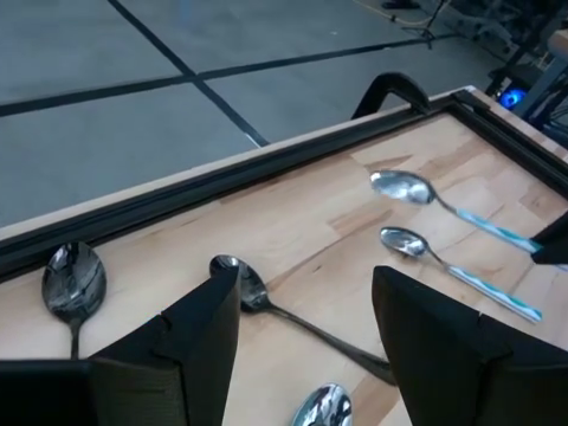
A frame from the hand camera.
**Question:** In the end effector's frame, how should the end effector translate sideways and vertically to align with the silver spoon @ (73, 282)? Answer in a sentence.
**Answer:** To center the silver spoon @ (73, 282) on the tool axis, the gripper moves 0.14 m left and 0.07 m down.

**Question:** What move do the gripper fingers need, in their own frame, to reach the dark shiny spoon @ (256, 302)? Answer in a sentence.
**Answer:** You'd move 0.02 m left, 0.10 m down and 0.15 m forward.

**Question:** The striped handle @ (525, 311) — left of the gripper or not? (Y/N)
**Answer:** N

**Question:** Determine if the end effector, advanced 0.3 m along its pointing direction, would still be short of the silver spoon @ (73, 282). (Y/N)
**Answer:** N

